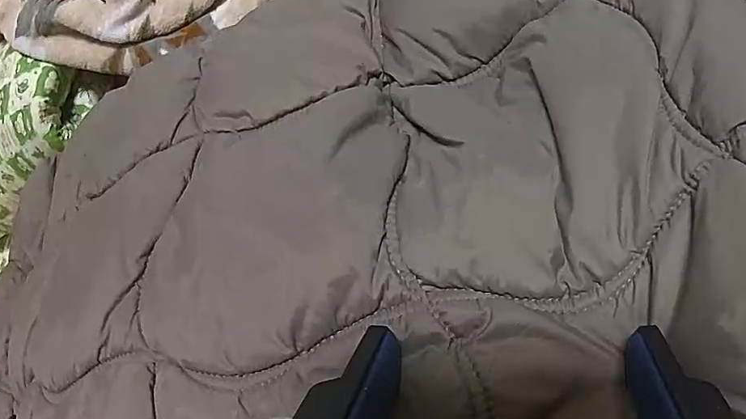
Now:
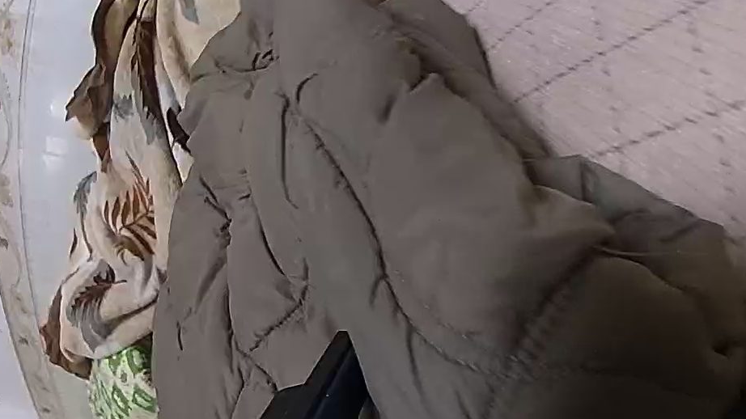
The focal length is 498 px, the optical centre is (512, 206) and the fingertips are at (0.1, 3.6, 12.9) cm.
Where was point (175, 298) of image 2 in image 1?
[216, 83]
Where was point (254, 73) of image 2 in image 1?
out of view
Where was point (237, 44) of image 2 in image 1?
out of view
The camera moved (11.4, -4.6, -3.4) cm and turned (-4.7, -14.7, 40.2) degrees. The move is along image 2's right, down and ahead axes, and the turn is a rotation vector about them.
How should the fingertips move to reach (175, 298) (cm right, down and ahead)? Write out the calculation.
Same point in image 1: (216, 83)
Lens distortion: too large to triangulate
Depth ≈ 24.4 cm
Right of the camera ≈ -20.0 cm
Down from the camera ≈ 5.5 cm
Offset = (right, down, depth) - fingertips = (-20.0, 5.5, 24.4) - (0.1, 3.6, 12.9) = (-20.1, 1.9, 11.5) cm
Is that point where the fingertips would close? no
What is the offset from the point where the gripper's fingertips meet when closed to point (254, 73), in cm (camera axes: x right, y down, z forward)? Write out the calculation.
Same point in image 1: out of view, so can't triangulate
Depth ≈ 20.5 cm
Right of the camera ≈ -12.1 cm
Down from the camera ≈ -6.2 cm
Offset = (right, down, depth) - fingertips = (-12.1, -6.2, 20.5) - (0.1, 3.6, 12.9) = (-12.2, -9.8, 7.6) cm
Is that point where the fingertips would close? no
